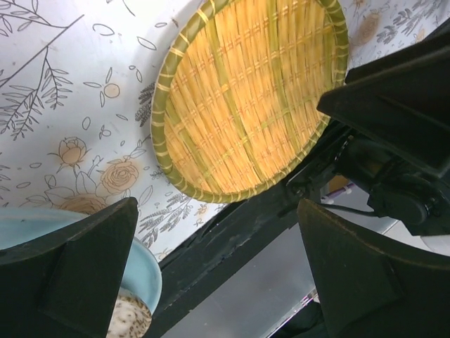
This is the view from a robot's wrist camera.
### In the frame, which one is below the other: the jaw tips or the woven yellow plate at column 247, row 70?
the jaw tips

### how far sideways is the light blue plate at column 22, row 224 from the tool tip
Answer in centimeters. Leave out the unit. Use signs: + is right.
-9.2

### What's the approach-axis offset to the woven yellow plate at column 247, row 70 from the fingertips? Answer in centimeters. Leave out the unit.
10.3

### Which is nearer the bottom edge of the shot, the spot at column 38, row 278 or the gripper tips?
the spot at column 38, row 278

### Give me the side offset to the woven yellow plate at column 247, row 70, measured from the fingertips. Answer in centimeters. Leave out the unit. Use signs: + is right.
2.1

